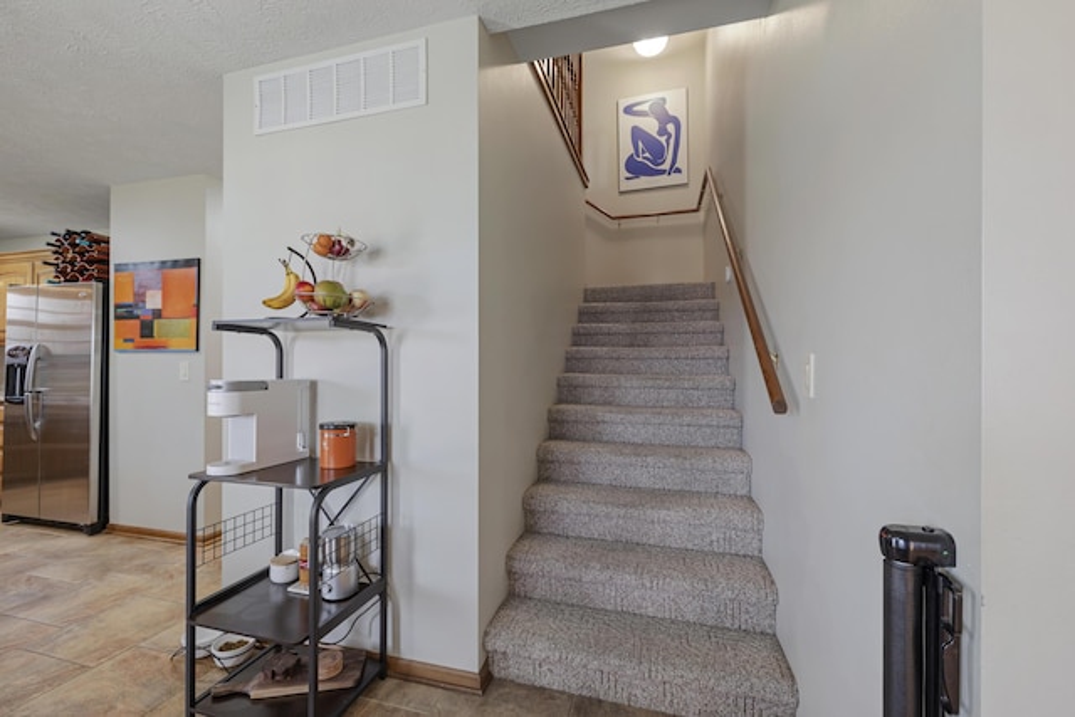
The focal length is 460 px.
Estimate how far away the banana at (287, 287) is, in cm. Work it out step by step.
Endpoints: (288, 260), (267, 308)
True span ≈ 19.0 cm
Span in pixels = √((288 − 267)² + (308 − 260)²) = 52 px
Distance = focal length × true span ÷ span in pixels = 460 × 19.0 ÷ 52 = 168.1 cm
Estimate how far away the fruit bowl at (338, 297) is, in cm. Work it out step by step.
Endpoints: (295, 296), (372, 298)
True span ≈ 26.5 cm
Span in pixels = √((372 − 295)² + (298 − 296)²) = 77 px
Distance = focal length × true span ÷ span in pixels = 460 × 26.5 ÷ 77 = 158.3 cm
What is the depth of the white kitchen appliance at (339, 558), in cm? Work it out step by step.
Endpoints: (339, 525), (339, 601)
True span ≈ 27.3 cm
Span in pixels = 601 − 525 = 76 px
Distance = focal length × true span ÷ span in pixels = 460 × 27.3 ÷ 76 = 165.2 cm
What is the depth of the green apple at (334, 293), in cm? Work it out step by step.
Endpoints: (314, 295), (350, 295)
True span ≈ 12.3 cm
Span in pixels = 350 − 314 = 36 px
Distance = focal length × true span ÷ span in pixels = 460 × 12.3 ÷ 36 = 157.2 cm
